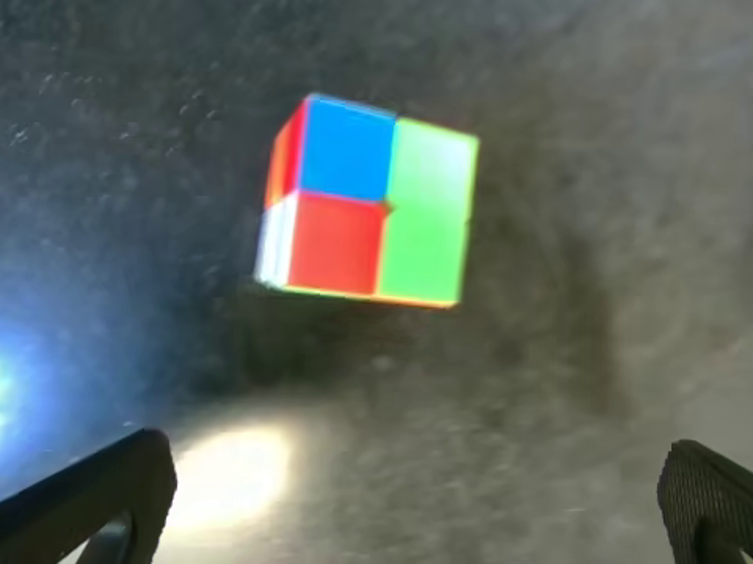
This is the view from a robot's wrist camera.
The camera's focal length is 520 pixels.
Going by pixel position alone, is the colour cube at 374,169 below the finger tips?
No
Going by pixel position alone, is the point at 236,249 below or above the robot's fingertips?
Above
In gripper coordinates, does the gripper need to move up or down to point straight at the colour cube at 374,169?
up
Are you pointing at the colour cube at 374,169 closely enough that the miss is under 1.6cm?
No
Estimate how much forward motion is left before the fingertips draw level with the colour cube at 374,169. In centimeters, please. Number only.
6.0
